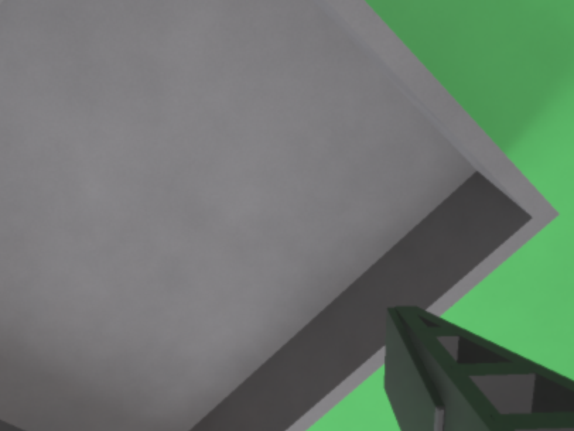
In the image from the wrist camera, what shift lines the gripper up on the surface at (567, 123)? A rough figure will do.
Right: 0.15 m and up: 0.01 m
Is the tray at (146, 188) less than 0.2 m from the gripper's fingertips? (Y/N)
Y
I need to point straight at the surface at (92, 380). How much left/right, how much up/down? A rough figure will do.
Left: 0.05 m and down: 0.10 m
